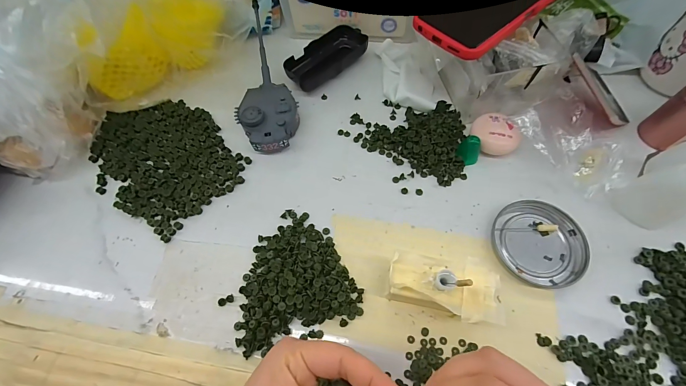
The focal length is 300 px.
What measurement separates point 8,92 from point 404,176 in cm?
39.0

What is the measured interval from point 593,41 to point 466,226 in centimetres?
23.4

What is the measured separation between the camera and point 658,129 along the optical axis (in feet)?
1.028

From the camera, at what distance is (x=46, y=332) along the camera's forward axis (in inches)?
10.52

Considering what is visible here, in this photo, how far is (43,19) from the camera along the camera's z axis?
0.271 meters

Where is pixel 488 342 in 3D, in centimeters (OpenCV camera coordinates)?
(11.8, 12.2, 24.6)

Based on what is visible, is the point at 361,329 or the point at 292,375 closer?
the point at 292,375

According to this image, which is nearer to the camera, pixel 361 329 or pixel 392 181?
pixel 361 329

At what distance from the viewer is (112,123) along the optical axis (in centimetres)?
36.5

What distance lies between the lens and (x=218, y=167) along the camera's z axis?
0.330 m

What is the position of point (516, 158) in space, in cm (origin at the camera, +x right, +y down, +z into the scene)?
(18.3, -3.6, 32.1)

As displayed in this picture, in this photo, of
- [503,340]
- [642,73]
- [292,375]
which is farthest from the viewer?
[642,73]

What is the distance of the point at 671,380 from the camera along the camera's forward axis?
0.228 meters

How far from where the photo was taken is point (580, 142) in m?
0.306

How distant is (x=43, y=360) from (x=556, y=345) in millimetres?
421

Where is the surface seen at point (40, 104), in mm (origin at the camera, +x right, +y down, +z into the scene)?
(-304, -89, 305)

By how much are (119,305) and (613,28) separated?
614mm

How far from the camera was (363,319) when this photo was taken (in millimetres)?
259

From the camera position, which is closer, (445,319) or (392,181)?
(445,319)

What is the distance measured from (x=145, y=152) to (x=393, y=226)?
11.37 inches

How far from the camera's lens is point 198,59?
388 mm

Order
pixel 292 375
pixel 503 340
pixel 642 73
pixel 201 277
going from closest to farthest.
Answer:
1. pixel 292 375
2. pixel 503 340
3. pixel 201 277
4. pixel 642 73

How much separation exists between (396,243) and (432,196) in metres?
0.062
